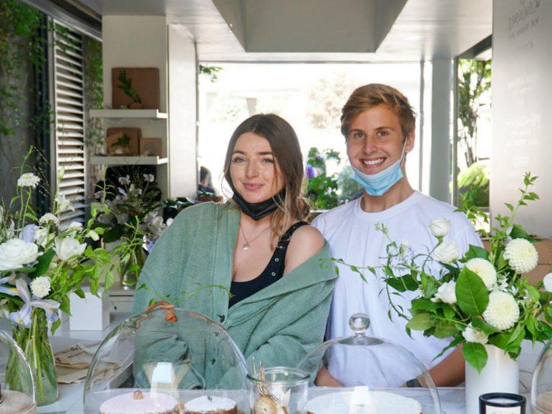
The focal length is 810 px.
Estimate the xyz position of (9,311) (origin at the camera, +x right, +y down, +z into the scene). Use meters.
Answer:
(-0.58, 0.23, 1.78)

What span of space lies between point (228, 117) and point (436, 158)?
8.12 ft

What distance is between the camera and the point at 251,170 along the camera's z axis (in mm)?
2200

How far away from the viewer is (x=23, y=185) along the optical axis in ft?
5.96

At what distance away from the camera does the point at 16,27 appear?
5640mm

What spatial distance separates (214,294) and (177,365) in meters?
0.57

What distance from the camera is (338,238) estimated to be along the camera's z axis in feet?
7.68

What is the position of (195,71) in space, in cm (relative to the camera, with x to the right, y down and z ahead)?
(-70, -119, 721)

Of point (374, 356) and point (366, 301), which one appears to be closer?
point (374, 356)

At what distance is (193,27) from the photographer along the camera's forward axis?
598 cm

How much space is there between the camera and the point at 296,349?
6.44 feet

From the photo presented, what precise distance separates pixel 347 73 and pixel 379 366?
896 centimetres

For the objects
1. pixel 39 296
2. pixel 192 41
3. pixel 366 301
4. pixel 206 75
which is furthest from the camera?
pixel 206 75

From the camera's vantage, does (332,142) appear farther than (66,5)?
Yes

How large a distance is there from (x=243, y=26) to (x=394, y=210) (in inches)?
193

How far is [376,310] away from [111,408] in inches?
33.1

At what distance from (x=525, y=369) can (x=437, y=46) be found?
16.8ft

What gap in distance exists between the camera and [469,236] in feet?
7.01

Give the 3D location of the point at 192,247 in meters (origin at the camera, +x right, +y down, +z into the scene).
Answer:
(-0.22, 0.11, 2.18)

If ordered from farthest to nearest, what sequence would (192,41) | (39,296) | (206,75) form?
(206,75), (192,41), (39,296)

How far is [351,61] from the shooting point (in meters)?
7.57

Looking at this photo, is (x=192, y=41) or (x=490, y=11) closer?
(x=490, y=11)

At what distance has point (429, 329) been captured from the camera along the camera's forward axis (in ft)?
5.17
